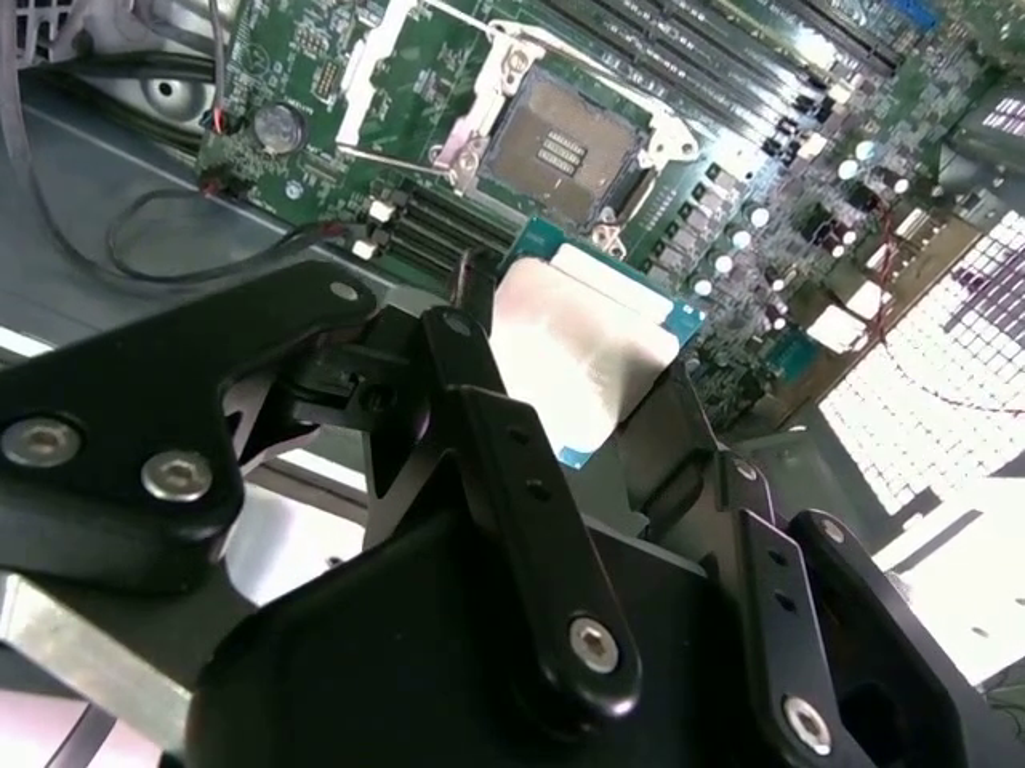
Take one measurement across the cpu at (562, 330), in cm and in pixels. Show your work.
Actual size ≈ 4.2 cm
Edge pixels: (501, 281), (642, 396)
Size in the image = √((642 - 501)² + (396 - 281)²) = 182 px
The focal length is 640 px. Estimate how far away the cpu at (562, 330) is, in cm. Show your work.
Distance from the camera = focal length · actual size / size in the image = 640 · 4.2 / 182 = 14.8 cm
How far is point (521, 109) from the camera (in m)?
0.27
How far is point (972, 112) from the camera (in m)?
0.27
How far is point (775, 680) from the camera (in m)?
0.07
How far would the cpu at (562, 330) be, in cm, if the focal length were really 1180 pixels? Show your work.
Distance from the camera = focal length · actual size / size in the image = 1180 · 4.2 / 182 = 27.2 cm
